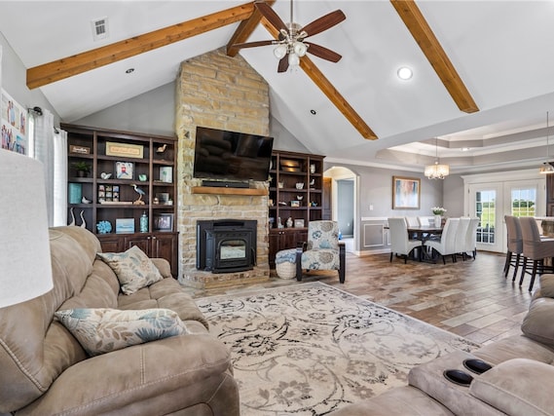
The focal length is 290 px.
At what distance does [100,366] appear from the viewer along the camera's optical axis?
1.07m

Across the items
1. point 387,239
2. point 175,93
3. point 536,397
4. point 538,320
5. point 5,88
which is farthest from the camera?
point 387,239

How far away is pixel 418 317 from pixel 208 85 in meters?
4.57

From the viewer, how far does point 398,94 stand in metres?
4.13

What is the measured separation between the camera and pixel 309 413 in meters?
1.69

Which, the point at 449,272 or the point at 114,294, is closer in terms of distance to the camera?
the point at 114,294

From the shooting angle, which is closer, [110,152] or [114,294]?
[114,294]

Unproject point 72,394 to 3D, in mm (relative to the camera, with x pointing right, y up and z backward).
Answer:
(-656, -598, -974)

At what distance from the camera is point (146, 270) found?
2.79m

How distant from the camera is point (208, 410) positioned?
118cm

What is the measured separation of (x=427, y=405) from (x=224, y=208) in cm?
443

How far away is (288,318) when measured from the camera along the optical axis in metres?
3.16

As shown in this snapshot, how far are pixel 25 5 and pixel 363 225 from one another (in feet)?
22.9

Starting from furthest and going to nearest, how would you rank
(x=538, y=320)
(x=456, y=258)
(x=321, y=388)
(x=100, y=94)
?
1. (x=456, y=258)
2. (x=100, y=94)
3. (x=321, y=388)
4. (x=538, y=320)

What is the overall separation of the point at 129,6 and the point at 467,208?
927 cm

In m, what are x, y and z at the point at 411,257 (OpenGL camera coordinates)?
(3.23, -1.19, -6.94)

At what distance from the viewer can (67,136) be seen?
4.45 meters

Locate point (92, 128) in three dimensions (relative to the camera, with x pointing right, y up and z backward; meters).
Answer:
(-2.70, 1.18, -4.44)

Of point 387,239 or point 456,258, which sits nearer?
point 456,258

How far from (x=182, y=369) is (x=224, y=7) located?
3.98 metres

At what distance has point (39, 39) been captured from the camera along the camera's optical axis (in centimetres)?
252

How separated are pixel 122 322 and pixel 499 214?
935 cm

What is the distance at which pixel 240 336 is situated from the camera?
107 inches
